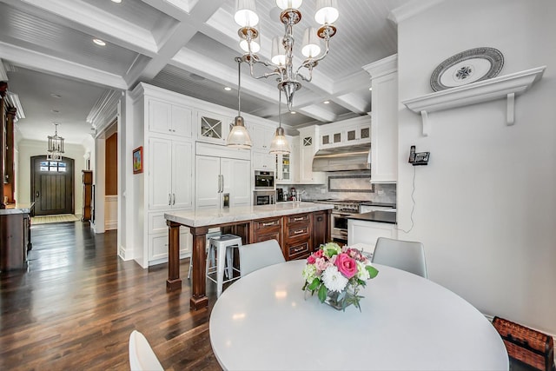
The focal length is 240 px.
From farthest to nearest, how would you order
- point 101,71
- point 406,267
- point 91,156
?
1. point 91,156
2. point 101,71
3. point 406,267

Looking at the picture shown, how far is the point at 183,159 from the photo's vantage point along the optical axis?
402 cm

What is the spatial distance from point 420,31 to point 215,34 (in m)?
2.08

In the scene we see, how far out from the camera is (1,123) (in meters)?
3.55

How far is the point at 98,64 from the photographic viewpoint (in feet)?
11.2

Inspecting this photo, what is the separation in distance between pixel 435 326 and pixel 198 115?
13.9ft

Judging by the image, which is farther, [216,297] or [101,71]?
[101,71]

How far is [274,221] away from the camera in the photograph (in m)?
3.00

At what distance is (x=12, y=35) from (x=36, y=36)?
26 centimetres

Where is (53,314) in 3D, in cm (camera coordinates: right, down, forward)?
(-218, 125, 230)

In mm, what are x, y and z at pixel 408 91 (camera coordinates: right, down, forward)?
(1337, -959, 2426)

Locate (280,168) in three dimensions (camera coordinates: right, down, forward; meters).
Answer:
(0.06, -0.42, 6.11)

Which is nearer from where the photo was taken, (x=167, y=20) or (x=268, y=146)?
(x=167, y=20)

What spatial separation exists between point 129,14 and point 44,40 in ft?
4.42

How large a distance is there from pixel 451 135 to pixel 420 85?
1.95ft

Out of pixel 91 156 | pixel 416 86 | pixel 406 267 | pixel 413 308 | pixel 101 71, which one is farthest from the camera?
pixel 91 156

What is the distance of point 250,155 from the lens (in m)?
5.09

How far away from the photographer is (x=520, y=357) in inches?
57.3

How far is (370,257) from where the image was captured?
8.13 feet

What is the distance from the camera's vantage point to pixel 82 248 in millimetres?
4664

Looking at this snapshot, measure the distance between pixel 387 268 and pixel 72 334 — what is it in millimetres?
2579

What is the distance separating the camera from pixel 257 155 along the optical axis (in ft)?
17.2
